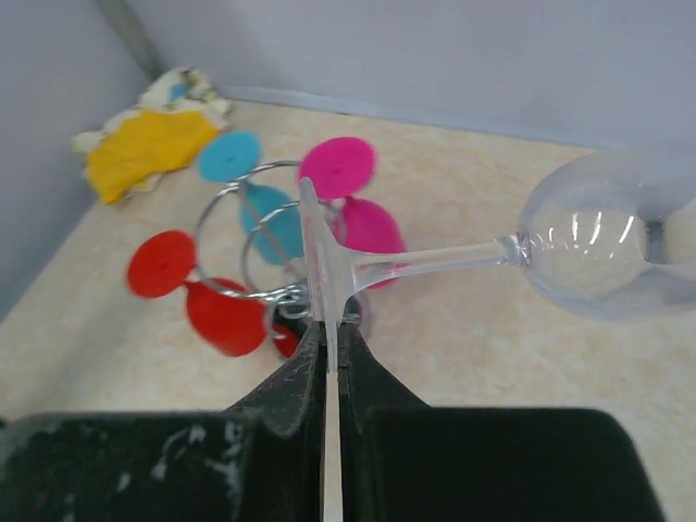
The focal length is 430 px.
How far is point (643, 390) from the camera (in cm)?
47.7
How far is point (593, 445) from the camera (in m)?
0.03
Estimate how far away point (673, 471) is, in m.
0.44
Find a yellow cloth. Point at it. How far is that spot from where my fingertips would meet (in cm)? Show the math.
Where the fingertips would meet: at (337, 322), depth: about 14.9 cm
Yellow cloth: at (153, 141), depth: about 82.4 cm
Forward = object depth - fingertip depth = 82.4 - 14.9 = 67.5 cm
Right of the fingertips: about -37.4 cm
Down from the fingertips: about -25.9 cm
Total distance = sqrt(forward^2 + right^2 + down^2) = sqrt(67.5^2 + (-37.4)^2 + (-25.9)^2) = 81.4 cm
